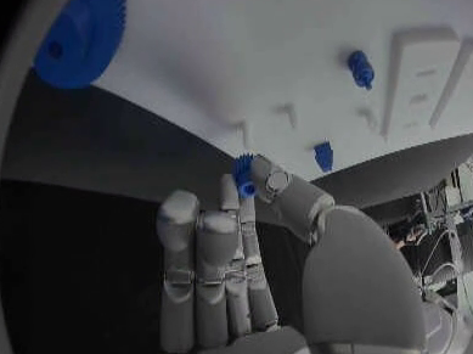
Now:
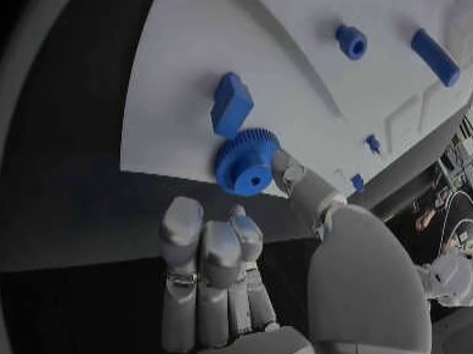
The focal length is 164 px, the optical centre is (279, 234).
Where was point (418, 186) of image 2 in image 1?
[392, 213]
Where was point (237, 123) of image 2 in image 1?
moved
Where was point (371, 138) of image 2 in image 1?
[358, 56]
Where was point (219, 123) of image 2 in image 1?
moved
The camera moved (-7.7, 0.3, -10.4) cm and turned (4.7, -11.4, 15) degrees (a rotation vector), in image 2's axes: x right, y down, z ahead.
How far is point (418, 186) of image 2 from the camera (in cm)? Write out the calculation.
In image 1: (392, 213)
Lens distortion: too large to triangulate
Estimated depth ≈ 112.1 cm
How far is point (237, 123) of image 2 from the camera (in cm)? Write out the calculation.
In image 1: it moved, so can't triangulate
Estimated depth ≈ 7.4 cm
